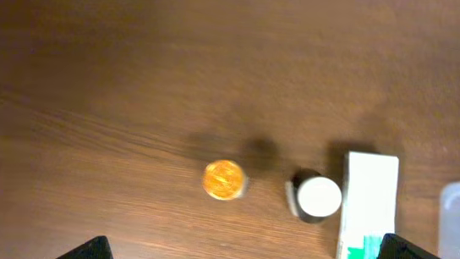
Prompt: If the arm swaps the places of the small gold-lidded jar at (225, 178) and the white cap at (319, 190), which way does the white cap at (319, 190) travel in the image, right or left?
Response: left

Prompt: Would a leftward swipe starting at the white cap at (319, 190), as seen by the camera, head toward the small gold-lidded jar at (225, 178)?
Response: yes

